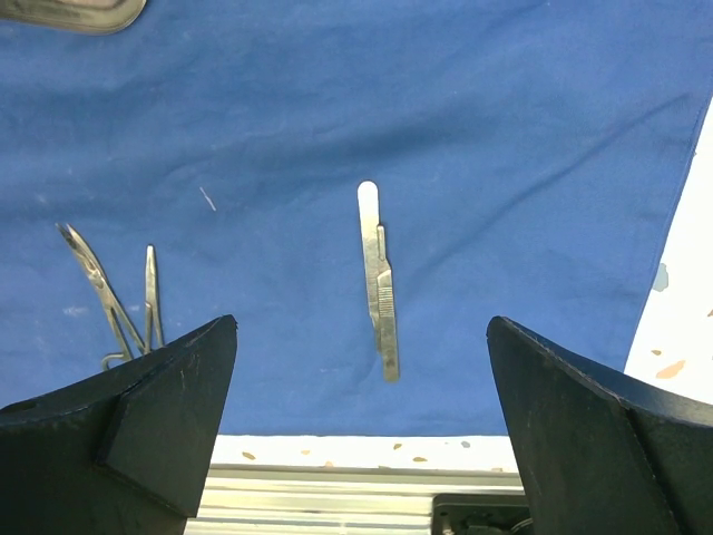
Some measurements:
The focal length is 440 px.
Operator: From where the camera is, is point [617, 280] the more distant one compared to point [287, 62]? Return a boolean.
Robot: True
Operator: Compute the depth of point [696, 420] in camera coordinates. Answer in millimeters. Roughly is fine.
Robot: 61
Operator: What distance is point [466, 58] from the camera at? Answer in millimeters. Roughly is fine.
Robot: 207
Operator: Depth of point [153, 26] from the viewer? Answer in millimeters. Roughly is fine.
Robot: 213
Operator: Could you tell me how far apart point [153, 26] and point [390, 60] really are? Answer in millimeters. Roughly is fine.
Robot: 118
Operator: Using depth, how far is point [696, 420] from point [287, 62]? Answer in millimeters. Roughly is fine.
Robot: 216
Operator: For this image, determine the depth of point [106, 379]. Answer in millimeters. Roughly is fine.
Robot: 91
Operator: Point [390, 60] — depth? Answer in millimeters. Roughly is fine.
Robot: 210
